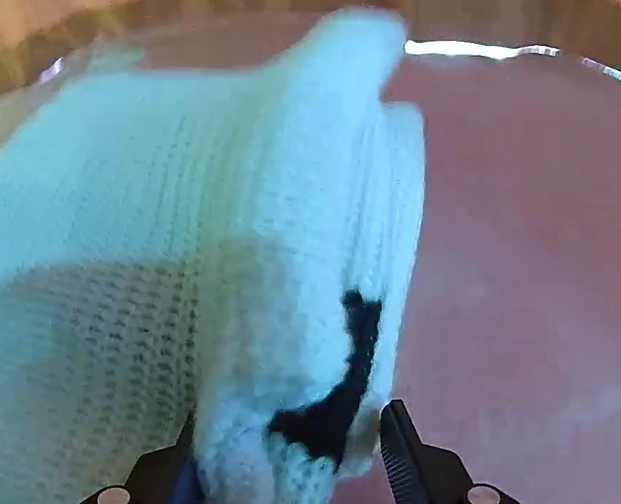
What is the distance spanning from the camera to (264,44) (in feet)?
1.192

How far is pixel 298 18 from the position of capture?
0.401 metres

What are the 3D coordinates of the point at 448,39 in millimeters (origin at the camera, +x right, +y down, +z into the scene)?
(119, -188, 338)

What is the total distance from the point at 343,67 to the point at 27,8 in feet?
1.637

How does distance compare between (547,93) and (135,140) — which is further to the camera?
(547,93)

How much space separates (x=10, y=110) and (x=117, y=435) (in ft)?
1.558

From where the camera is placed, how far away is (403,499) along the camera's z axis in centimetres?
7.9

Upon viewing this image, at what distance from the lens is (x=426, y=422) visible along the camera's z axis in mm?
132

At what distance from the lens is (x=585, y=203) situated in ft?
0.624

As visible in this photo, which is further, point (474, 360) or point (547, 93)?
point (547, 93)

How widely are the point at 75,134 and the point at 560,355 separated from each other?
0.688 ft

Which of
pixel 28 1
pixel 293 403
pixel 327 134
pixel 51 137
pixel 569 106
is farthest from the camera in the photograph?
pixel 28 1

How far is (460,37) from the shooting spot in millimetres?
341

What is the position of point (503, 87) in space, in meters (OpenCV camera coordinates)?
(0.134, -0.119, 0.272)

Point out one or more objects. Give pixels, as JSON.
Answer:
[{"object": "garment", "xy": [184, 227]}]

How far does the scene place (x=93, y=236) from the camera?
128 mm

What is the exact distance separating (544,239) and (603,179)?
0.070 m

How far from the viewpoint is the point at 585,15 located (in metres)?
0.316
